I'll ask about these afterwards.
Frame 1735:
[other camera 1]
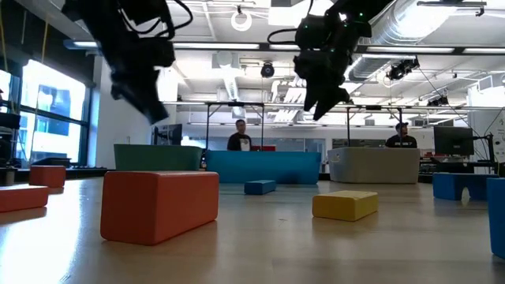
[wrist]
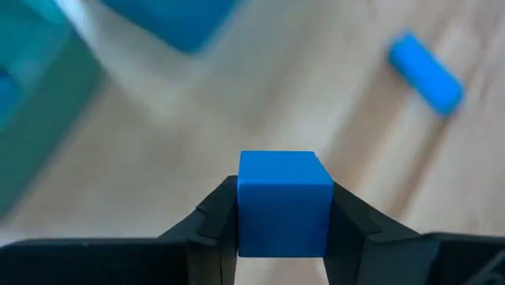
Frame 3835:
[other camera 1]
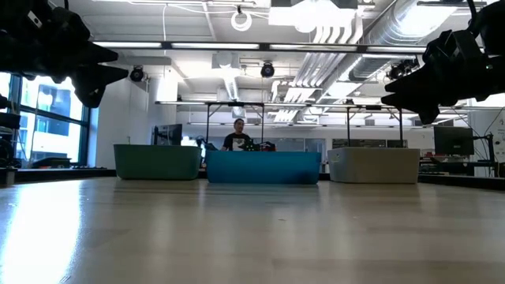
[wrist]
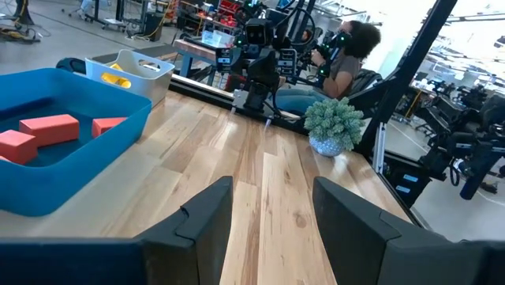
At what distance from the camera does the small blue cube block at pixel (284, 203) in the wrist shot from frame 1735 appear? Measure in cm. approx. 8.2 cm
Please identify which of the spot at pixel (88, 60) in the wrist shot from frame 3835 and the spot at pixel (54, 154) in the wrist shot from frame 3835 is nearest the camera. the spot at pixel (54, 154) in the wrist shot from frame 3835
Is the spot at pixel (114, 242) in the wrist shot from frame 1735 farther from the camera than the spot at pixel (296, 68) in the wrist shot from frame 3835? no
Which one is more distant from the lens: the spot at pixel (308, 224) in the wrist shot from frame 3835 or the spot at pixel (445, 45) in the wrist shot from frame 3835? the spot at pixel (445, 45) in the wrist shot from frame 3835
